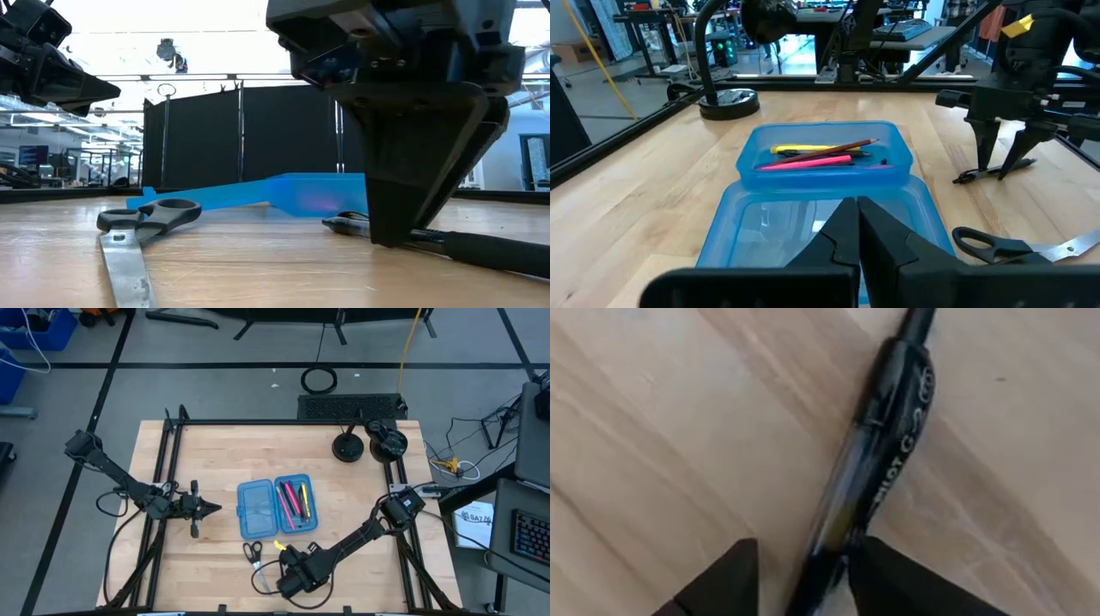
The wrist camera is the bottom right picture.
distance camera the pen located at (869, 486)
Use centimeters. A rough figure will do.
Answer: 10 centimeters
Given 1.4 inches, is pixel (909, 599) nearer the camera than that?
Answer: no
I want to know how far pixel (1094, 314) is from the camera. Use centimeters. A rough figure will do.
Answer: 11 centimeters
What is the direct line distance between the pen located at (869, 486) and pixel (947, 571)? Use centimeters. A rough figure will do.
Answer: 3 centimeters
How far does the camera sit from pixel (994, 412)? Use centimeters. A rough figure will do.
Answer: 11 centimeters
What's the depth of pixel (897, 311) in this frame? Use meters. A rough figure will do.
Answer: 0.11 meters
